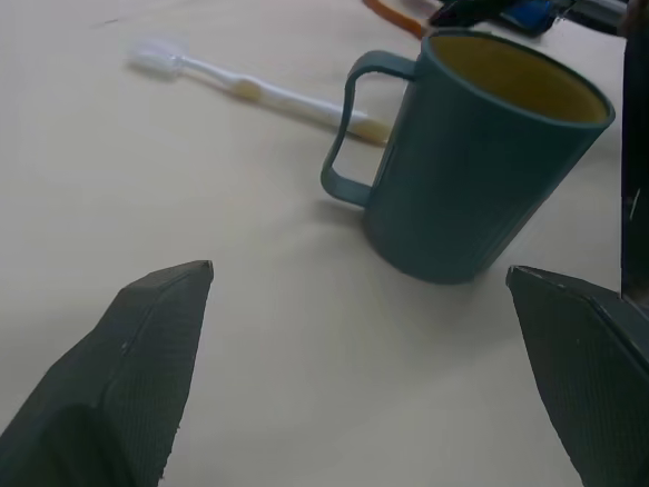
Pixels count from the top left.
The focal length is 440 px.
Depth reading at the point at (571, 89)?
That's 7.8 in.
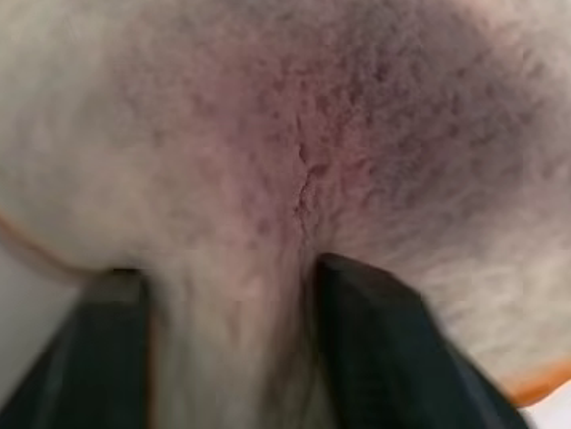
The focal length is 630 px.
Depth reading at the point at (79, 151)?
That's 3.4 in.
